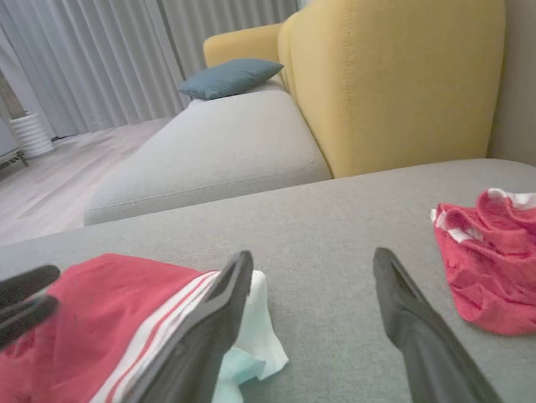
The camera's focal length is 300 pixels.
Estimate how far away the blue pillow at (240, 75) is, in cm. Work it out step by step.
Physical size ≈ 56.0 cm
Opposite edges: (185, 94), (278, 63)
Size in pixels = √((278 − 185)² + (94 − 63)²) = 98 px
Distance = focal length × physical size / size in pixels = 300 × 56.0 / 98 = 171.4 cm
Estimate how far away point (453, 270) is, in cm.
25.0
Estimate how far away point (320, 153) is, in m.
0.739
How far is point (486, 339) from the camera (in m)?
0.210
